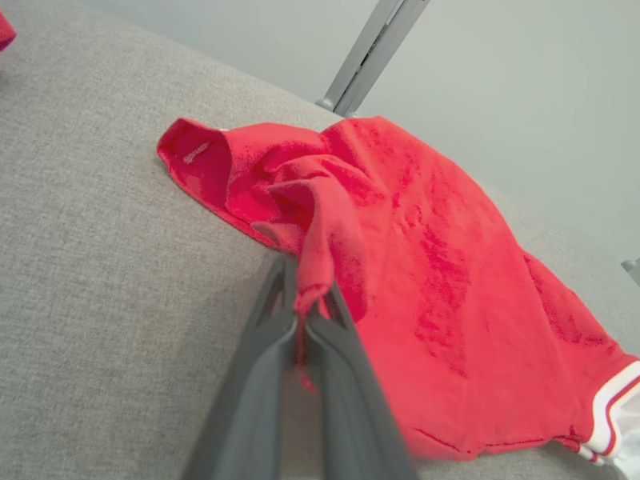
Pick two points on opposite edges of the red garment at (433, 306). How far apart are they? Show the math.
True span ≈ 28.1 cm
Endpoints: (260, 124), (565, 445)
Apparent span = √((565 − 260)² + (445 − 124)²) = 443 px
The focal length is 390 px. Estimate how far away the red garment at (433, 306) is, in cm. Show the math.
Distance from the camera = focal length × true span ÷ apparent span = 390 × 28.1 ÷ 443 = 24.7 cm
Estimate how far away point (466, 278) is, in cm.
25.5
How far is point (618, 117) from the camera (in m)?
0.78
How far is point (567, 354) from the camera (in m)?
0.28
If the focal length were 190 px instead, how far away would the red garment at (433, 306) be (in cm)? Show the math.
Distance from the camera = focal length × true span ÷ apparent span = 190 × 28.1 ÷ 443 = 12.1 cm
